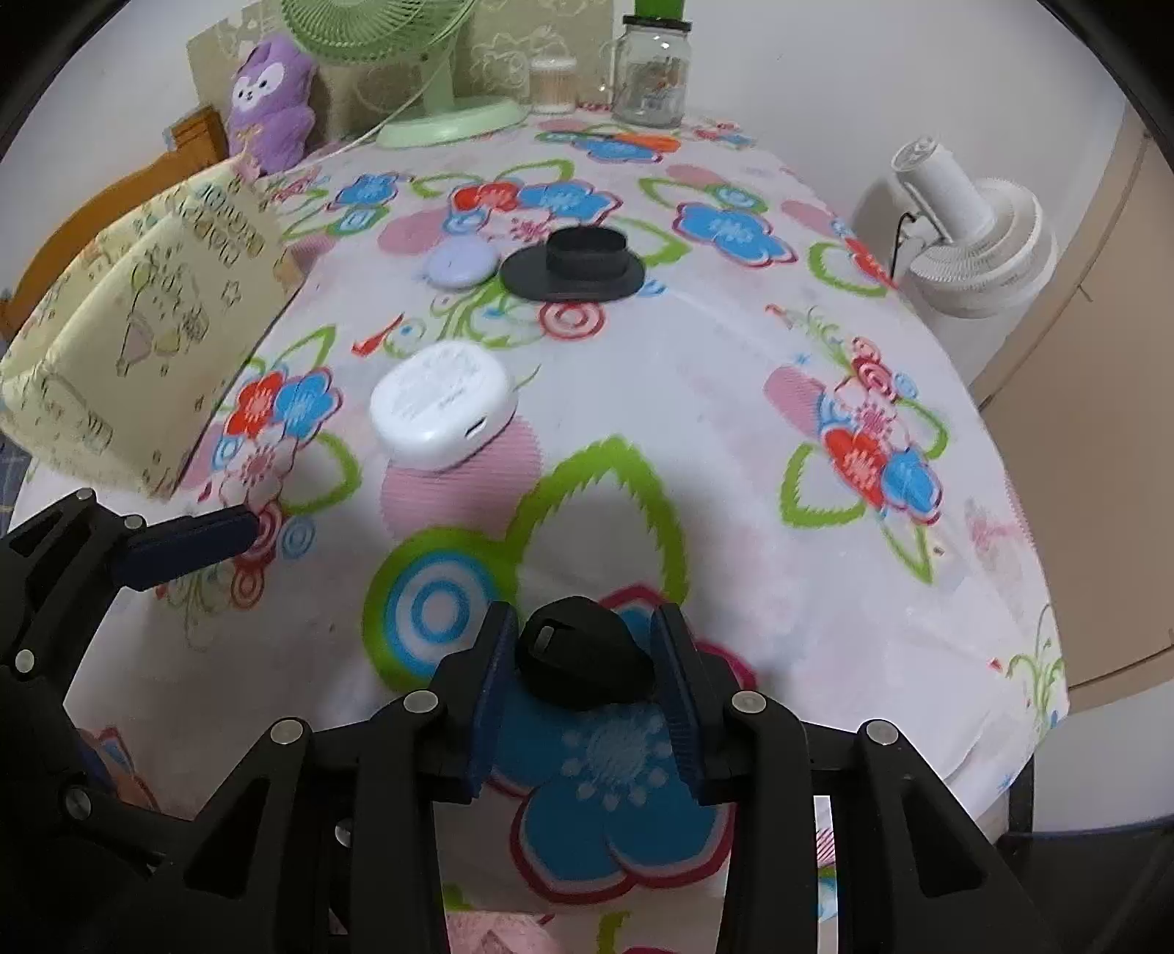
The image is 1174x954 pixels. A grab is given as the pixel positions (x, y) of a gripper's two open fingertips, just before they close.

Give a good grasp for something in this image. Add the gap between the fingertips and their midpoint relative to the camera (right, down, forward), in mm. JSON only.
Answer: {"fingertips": [[354, 451], [538, 379]], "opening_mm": 74, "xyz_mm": [-50, -32, 158]}

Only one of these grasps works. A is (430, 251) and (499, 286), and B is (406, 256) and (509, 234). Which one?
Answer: A

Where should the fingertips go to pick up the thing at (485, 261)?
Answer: [[406, 281], [518, 255]]

